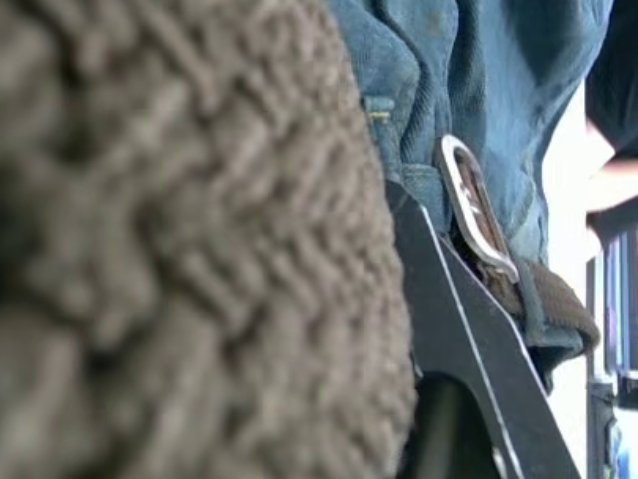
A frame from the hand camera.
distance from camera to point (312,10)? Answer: It's 5.9 cm away.
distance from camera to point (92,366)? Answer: It's 4.0 cm away.
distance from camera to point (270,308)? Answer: It's 5.1 cm away.
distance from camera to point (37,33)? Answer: It's 3.7 cm away.
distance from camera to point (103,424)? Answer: It's 4.0 cm away.
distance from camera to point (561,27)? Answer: It's 31.9 cm away.
